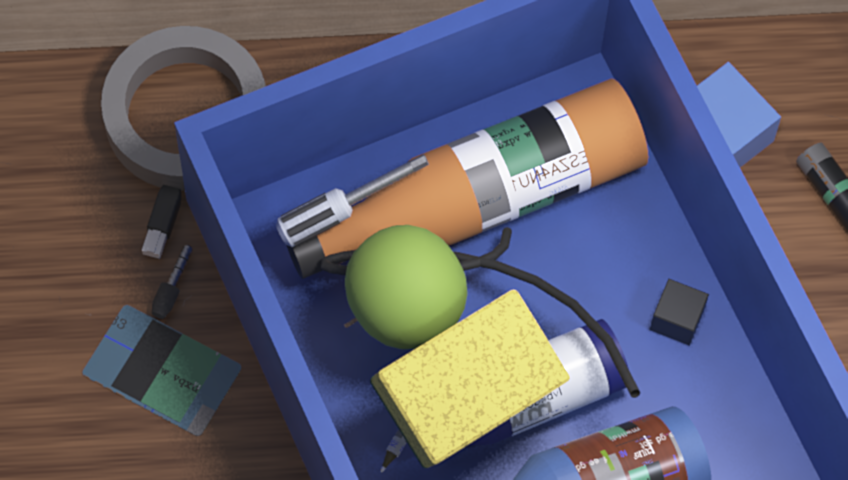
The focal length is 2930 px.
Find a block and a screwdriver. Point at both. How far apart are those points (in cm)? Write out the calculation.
Block: at (679, 312), depth ≈ 182.1 cm
Screwdriver: at (336, 206), depth ≈ 179.7 cm
Gap in the image plane ≈ 22.2 cm
Depth gap = 182.1 - 179.7 = 2.4 cm
Distance = sqrt(gap in the image plane^2 + depth gap^2) = sqrt(22.2^2 + 2.4^2) = 22.3 cm
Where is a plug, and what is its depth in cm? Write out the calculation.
Pixel: (170, 288)
Opposite edges: (157, 316), (189, 246)
Size in the image = sqrt((189 - 157)^2 + (316 - 246)^2) = 77 px
Actual size ≈ 5.1 cm
Depth = focal length * actual size / size in the image = 2930 * 5.1 / 77 = 194.1 cm
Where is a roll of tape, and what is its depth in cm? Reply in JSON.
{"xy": [151, 61], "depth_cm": 189.5}
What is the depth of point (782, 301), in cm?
173.7
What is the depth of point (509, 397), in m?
1.71
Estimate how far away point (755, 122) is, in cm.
186.1
